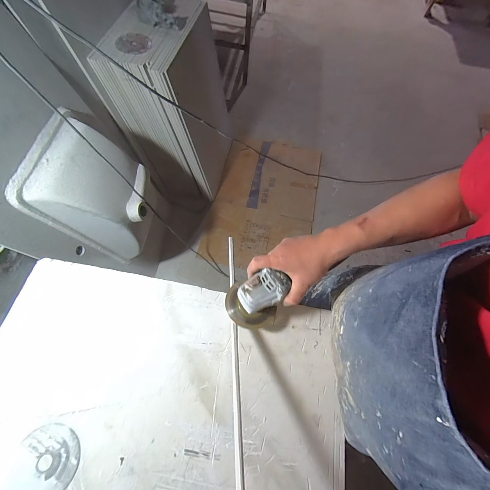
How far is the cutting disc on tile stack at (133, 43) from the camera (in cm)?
86.9
